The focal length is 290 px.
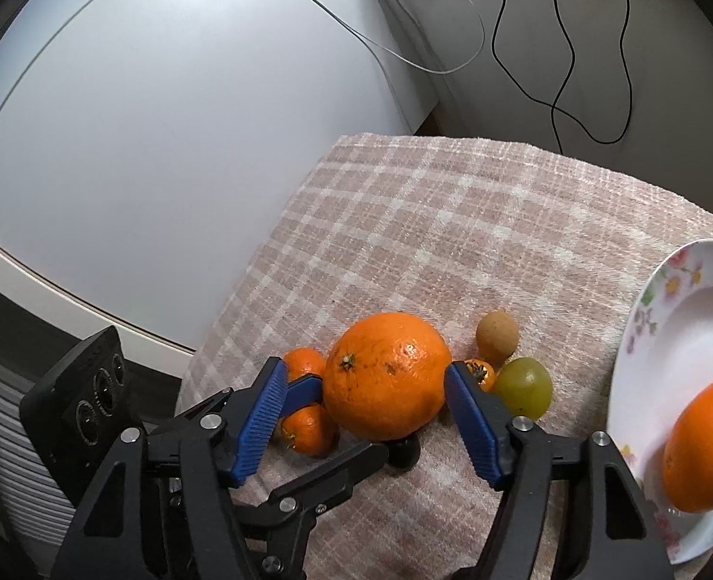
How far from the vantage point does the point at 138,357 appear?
0.286 meters

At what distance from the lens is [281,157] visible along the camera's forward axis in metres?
0.343

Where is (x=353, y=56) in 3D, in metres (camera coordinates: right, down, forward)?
(-0.006, -0.353, 0.342)

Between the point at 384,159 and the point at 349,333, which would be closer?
the point at 349,333

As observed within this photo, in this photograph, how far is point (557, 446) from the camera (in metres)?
0.063

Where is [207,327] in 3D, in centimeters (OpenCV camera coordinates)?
(-19.9, 5.0, 35.4)

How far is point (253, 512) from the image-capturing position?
8.6 centimetres

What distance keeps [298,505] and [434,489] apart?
0.301ft

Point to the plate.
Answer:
(685, 331)

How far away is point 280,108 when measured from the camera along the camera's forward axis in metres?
0.312

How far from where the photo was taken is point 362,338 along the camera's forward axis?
151mm

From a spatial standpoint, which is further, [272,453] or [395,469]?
[272,453]

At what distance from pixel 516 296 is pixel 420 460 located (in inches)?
4.61

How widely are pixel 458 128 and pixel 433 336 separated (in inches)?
22.32

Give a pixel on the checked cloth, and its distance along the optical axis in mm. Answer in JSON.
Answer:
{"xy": [456, 217], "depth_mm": 212}

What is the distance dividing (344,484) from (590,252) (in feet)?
0.634

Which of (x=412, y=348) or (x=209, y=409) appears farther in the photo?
(x=209, y=409)

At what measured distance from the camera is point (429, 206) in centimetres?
23.0

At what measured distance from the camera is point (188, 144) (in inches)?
10.13
